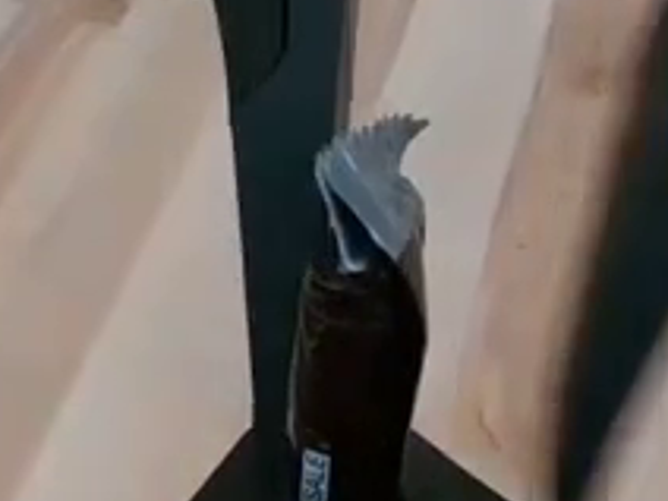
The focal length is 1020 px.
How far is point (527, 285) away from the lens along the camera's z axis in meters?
0.288

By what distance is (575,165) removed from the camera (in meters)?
0.318

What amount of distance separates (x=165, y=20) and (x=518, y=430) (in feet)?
0.591

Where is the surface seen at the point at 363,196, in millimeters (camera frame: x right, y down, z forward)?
(2, -4, 85)

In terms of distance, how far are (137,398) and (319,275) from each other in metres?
0.180

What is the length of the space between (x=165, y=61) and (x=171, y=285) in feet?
0.295

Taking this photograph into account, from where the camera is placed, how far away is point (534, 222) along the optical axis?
302 millimetres

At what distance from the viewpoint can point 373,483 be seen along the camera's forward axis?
8.5 centimetres

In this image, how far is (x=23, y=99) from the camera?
0.316 metres

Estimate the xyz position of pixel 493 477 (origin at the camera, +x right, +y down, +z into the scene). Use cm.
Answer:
(3.8, 5.5, 24.9)

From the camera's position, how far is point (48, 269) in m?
0.276

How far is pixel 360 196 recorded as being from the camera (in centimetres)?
8.5

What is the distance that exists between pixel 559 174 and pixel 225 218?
0.332 ft

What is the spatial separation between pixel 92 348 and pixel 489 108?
147 millimetres

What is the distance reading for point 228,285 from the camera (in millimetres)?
278

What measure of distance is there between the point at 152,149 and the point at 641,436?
0.158 m

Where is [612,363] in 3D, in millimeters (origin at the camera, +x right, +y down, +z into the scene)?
(27, 11, 103)

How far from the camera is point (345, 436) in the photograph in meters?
0.084
